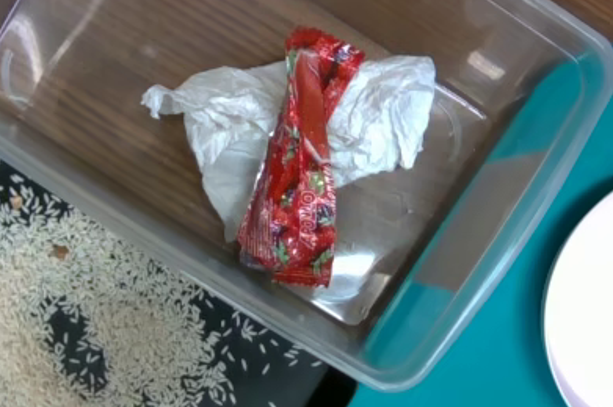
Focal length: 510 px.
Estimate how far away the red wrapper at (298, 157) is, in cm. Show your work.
Actual size ≈ 13.3 cm
Opposite edges: (280, 280), (318, 29)
Size in the image = √((318 − 280)² + (280 − 29)²) = 254 px
Distance from the camera = focal length × actual size / size in the image = 510 × 13.3 / 254 = 26.7 cm
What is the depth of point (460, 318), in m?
0.222
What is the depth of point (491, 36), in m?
0.253
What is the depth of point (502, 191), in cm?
25.2
